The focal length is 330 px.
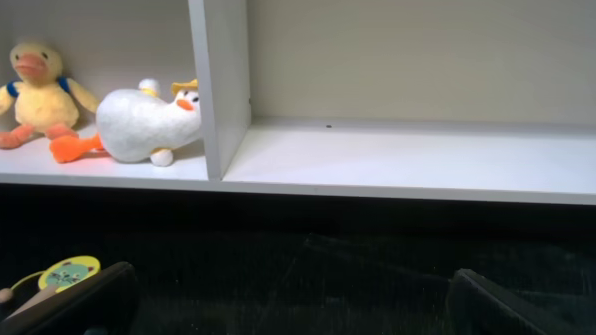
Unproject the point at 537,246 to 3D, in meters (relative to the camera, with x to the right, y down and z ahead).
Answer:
(0.268, 0.089, 0.367)

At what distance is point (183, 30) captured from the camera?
0.412 m

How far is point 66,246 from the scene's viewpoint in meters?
0.370

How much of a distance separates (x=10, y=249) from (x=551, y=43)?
2.365 feet

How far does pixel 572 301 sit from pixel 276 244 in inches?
11.34

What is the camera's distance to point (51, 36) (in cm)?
42.2

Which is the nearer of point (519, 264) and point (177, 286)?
point (177, 286)

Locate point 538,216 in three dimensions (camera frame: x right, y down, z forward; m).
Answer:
(0.301, 0.061, 0.410)

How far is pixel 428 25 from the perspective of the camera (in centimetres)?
43.9

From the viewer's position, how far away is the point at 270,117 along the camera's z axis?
0.504 meters

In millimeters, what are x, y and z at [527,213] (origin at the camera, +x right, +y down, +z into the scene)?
(288, 58, 412)

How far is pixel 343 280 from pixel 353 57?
300 millimetres

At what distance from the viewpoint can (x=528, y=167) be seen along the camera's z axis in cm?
36.1

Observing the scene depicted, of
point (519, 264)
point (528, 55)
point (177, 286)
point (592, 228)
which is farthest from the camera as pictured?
point (528, 55)

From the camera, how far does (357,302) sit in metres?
0.299

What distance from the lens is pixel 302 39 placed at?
45.2cm

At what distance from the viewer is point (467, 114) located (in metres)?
0.485

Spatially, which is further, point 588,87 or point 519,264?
point 588,87

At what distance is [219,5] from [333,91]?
0.710 ft

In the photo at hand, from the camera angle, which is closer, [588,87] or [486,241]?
[486,241]

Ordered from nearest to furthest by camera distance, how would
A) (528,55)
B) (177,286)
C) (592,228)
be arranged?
(177,286)
(592,228)
(528,55)

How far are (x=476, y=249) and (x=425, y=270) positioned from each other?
7.4 cm

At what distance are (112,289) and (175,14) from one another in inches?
16.05
